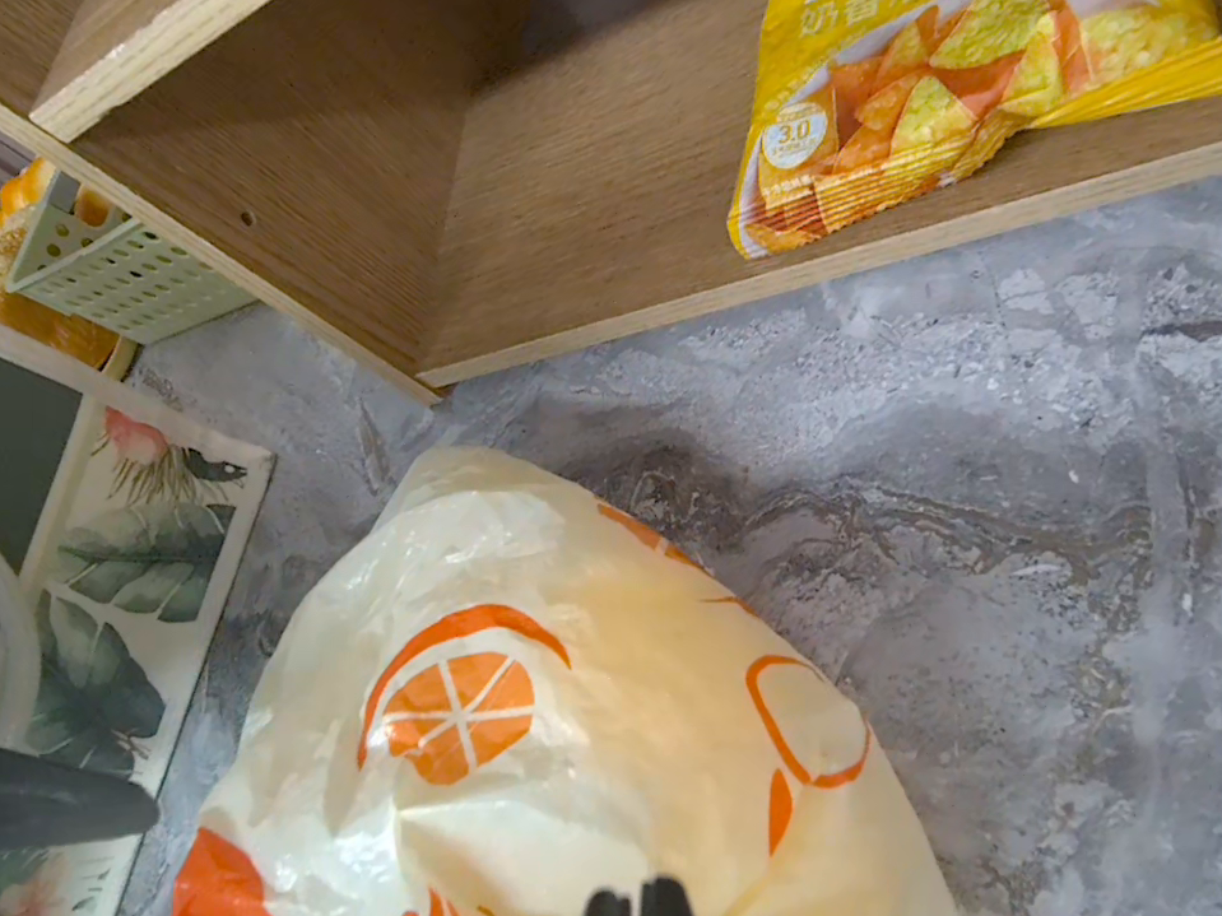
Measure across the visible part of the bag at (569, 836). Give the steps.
Actual span ≈ 14.8 cm
Opposite edges: (198, 836), (924, 836)
Span in pixels = 924 - 198 = 726 px
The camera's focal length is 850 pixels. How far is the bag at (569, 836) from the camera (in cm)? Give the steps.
Depth = focal length · actual span / span in pixels = 850 · 14.8 / 726 = 17.3 cm
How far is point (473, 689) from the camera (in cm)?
17.1
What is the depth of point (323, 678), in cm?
19.6
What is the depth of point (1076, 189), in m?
0.224
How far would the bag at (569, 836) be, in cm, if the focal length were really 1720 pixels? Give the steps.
Depth = focal length · actual span / span in pixels = 1720 · 14.8 / 726 = 35.1 cm
